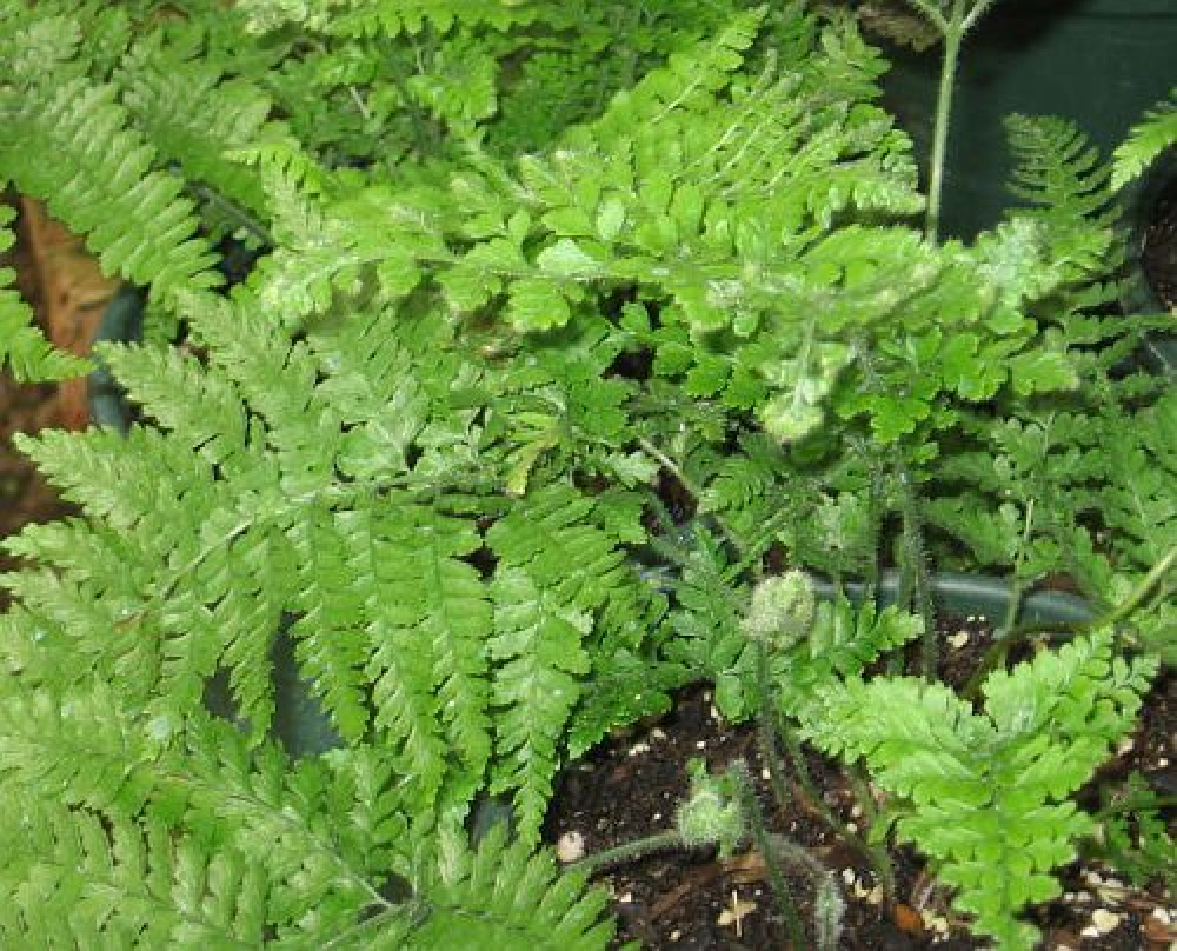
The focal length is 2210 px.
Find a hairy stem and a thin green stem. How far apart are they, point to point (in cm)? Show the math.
Hairy stem: pixel (919, 570), depth ≈ 59.1 cm
Thin green stem: pixel (942, 121), depth ≈ 58.9 cm
Difference in the image plane ≈ 12.0 cm
Depth difference = 59.1 - 58.9 = 0.2 cm
Straight-line distance = √(difference in the image plane² + depth difference²) = √(12.0² + 0.2²) = 12.0 cm
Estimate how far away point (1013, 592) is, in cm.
64.7
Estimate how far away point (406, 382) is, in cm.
59.0
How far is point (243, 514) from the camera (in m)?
0.574
